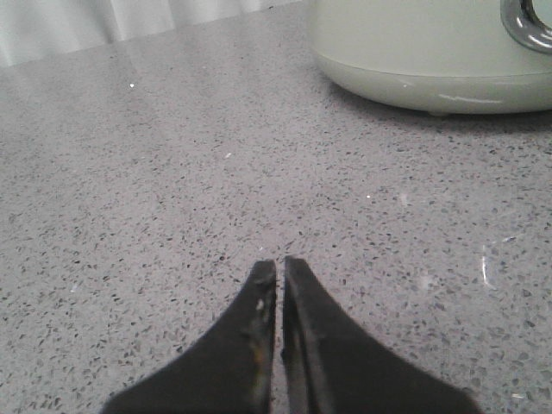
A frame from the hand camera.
- the surface at column 367, row 157 distance from lens: 249 millimeters
- estimated depth of the surface at column 429, row 66: 229 millimeters
- the surface at column 499, row 239/the surface at column 321, row 374 farther from lens: The surface at column 499, row 239
- the surface at column 477, row 216 distance from viewpoint: 194 millimeters
- range to the surface at column 225, row 142: 296 millimeters
- distance between the surface at column 429, row 66 and the surface at column 477, row 216: 86 millimeters
- 3D dist the surface at column 185, row 130 to the surface at column 367, row 157: 146 millimeters
